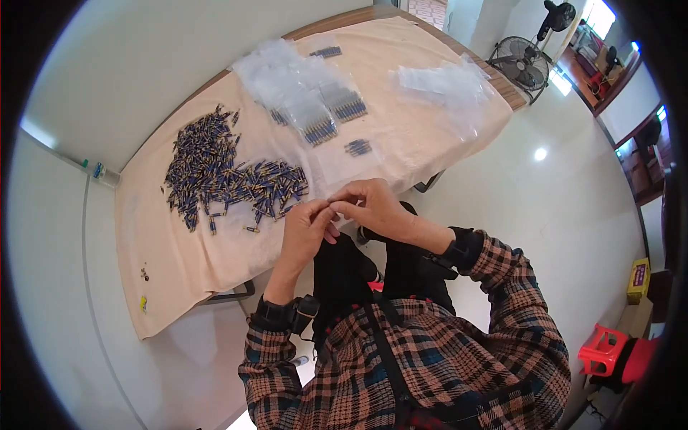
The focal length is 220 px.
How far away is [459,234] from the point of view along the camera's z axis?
29.7cm

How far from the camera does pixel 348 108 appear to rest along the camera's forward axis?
43.7 centimetres

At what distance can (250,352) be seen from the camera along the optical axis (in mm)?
286

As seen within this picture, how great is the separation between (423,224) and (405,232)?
0.030 metres

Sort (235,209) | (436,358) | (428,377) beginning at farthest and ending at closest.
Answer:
(235,209) > (436,358) > (428,377)

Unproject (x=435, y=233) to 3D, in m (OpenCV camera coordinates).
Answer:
(0.128, 0.021, 0.291)

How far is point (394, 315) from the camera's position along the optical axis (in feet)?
1.332

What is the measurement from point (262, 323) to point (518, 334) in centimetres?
35.3

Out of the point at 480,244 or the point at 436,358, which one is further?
the point at 480,244

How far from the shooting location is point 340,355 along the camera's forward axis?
299mm

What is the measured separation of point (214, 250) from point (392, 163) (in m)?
0.402

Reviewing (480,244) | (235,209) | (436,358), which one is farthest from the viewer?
(235,209)

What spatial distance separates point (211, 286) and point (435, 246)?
1.388ft

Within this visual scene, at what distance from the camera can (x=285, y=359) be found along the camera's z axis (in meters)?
0.310

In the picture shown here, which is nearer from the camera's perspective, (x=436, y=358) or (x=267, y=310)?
(x=436, y=358)

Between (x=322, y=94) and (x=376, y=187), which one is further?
(x=322, y=94)

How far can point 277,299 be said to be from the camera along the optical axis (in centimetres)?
29.3

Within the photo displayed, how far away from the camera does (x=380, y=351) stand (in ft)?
0.794

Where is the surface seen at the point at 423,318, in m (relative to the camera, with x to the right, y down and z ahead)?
(0.126, 0.157, 0.306)

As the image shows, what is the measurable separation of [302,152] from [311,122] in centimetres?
7.0

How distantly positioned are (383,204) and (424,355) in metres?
0.208

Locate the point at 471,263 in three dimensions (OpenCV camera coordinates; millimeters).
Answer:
(192, 67, 289)

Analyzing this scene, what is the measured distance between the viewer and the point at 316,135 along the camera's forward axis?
42.8cm
